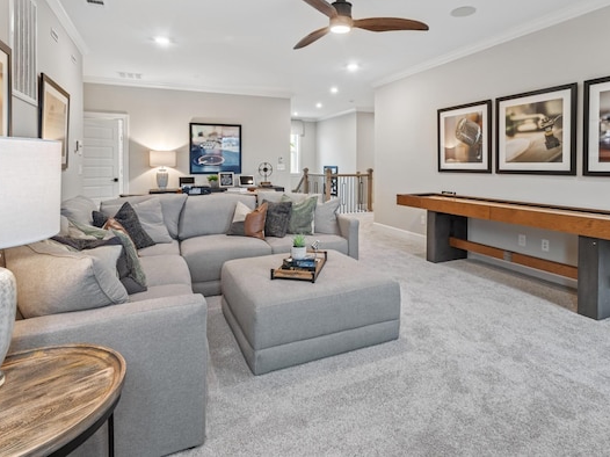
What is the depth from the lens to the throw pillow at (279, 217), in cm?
408.6
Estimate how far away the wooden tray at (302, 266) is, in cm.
252.7
